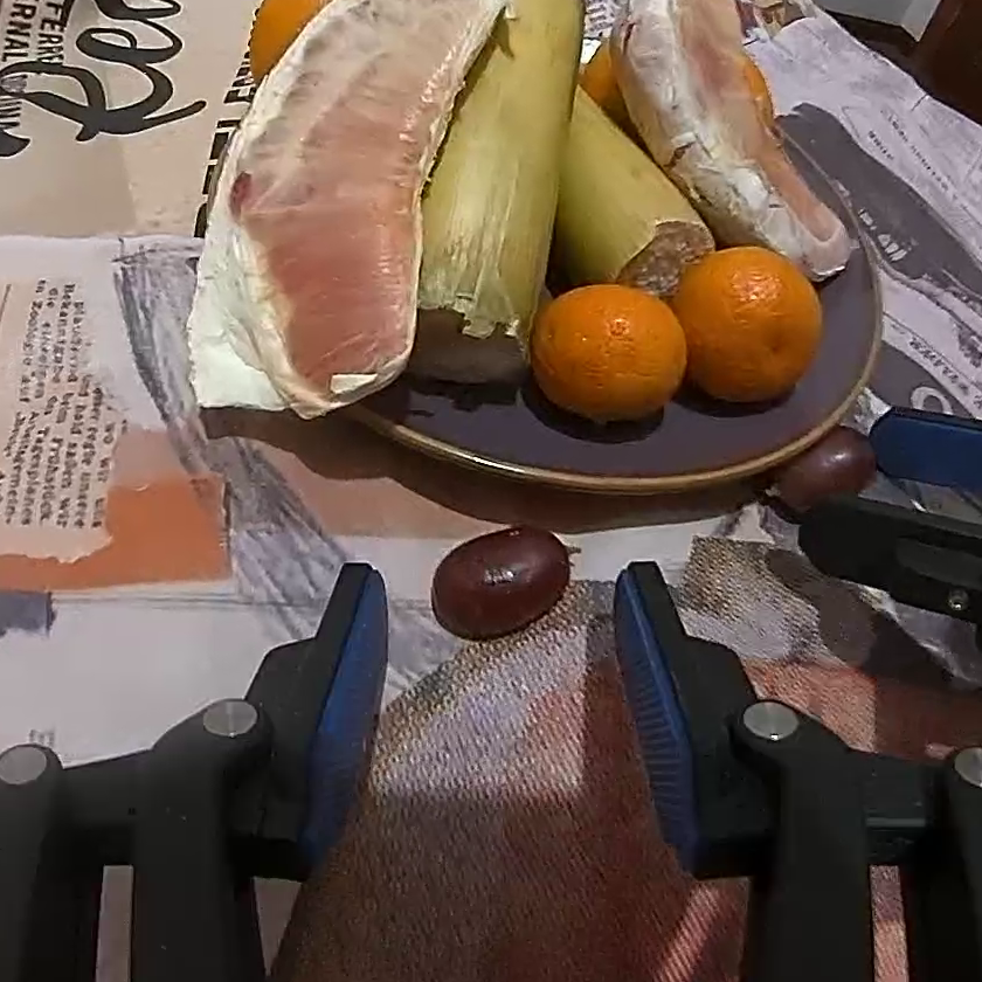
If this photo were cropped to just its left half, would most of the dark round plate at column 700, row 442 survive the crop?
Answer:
No.
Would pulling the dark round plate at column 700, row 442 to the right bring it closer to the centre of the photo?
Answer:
No.
